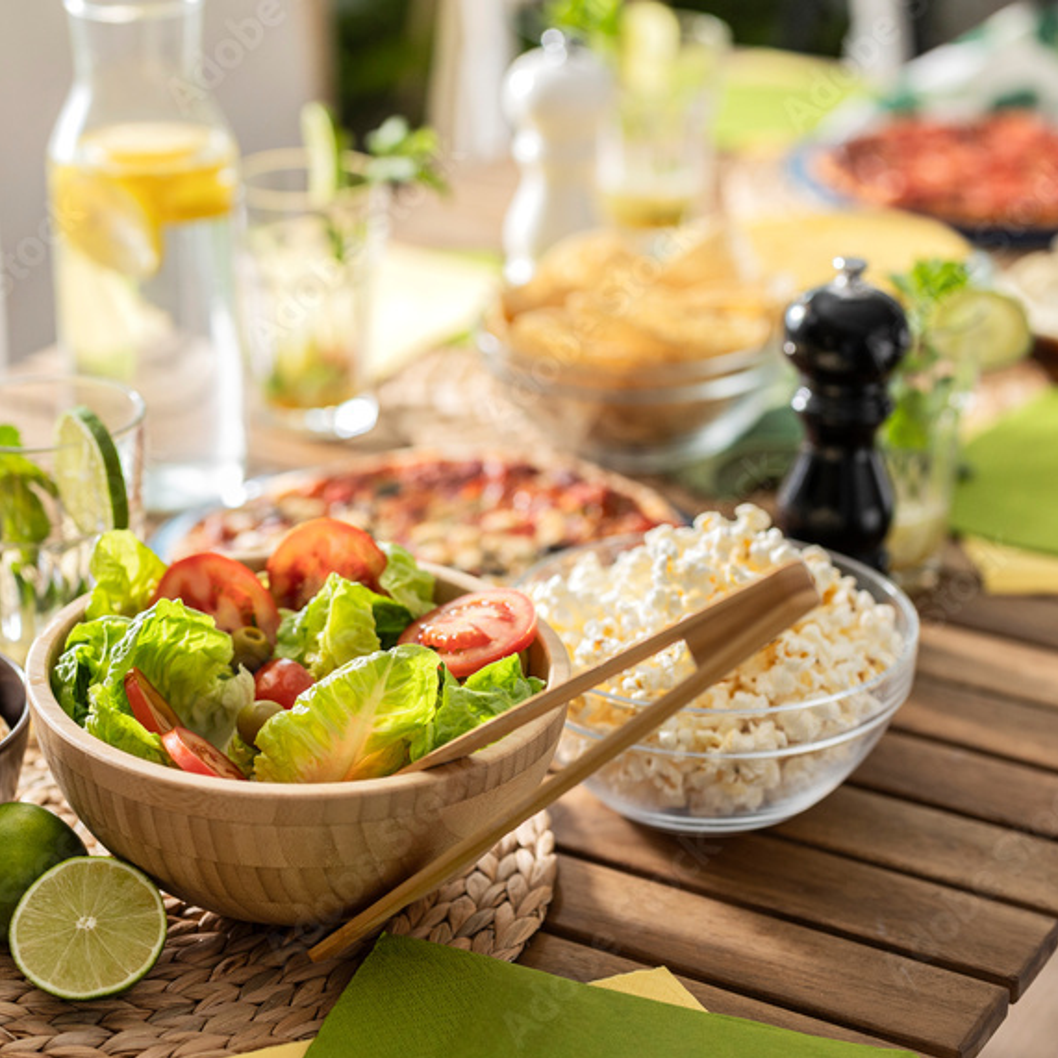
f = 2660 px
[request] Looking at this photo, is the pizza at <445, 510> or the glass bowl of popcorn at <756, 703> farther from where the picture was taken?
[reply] the pizza
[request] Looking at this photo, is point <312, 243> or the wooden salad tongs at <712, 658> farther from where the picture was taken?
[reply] point <312, 243>
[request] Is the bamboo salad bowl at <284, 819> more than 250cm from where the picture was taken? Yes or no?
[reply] no
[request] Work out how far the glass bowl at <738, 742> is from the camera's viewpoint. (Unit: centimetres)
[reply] 115.9cm
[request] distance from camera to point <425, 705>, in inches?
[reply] 40.8in
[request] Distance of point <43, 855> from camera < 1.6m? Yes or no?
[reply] yes
